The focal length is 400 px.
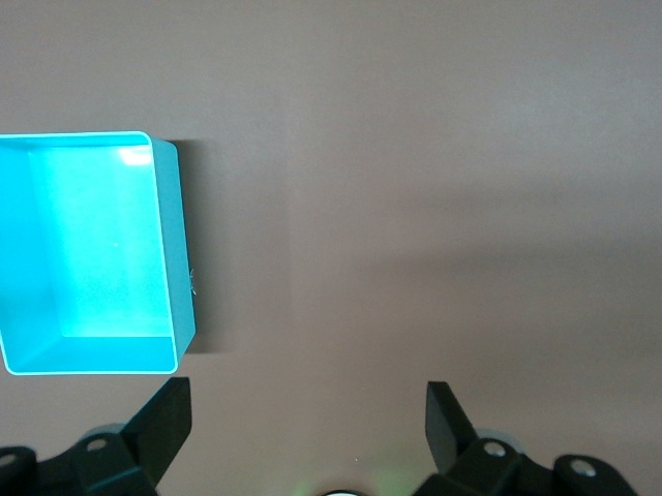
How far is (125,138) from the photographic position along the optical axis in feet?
1.73

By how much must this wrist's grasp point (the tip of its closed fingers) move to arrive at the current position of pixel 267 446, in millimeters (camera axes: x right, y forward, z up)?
(-106, 529, -276)

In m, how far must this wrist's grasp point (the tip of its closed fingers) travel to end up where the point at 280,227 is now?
0.46

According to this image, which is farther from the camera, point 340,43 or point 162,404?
point 340,43

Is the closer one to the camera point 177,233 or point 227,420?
point 177,233

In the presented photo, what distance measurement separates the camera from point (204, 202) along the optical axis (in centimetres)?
60.0

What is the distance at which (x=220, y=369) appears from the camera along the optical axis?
0.66 meters

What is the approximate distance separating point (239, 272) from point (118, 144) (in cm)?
25.5

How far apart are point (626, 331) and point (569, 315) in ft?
0.32

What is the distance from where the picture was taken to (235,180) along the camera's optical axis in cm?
59.2

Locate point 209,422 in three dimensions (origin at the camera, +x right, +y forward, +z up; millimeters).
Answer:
(-214, 685, -292)

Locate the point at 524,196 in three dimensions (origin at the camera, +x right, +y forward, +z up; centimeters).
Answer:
(28.2, 59.0, 8.2)

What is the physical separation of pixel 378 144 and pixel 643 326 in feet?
1.68

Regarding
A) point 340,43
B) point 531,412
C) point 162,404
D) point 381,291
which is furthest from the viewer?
point 531,412

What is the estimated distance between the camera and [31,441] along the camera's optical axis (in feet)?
2.29

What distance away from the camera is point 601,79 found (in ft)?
1.81

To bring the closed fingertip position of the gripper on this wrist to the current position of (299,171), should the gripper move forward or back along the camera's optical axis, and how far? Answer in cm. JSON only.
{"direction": "forward", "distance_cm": 42.3}

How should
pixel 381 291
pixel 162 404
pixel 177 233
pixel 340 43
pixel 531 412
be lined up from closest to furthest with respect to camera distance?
1. pixel 162 404
2. pixel 340 43
3. pixel 177 233
4. pixel 381 291
5. pixel 531 412

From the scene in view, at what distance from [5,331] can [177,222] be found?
0.28 metres

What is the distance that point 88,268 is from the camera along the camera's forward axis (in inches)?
24.77

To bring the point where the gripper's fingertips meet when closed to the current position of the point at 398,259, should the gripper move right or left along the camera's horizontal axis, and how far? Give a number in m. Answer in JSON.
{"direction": "right", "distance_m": 0.109}

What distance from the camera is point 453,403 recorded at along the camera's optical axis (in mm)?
132

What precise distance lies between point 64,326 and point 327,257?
447 millimetres

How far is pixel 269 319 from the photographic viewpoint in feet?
2.10

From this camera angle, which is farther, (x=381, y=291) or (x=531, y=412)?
(x=531, y=412)

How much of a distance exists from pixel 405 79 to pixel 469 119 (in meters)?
0.11

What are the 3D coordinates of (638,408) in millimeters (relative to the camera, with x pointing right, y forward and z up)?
(510, 666, -262)
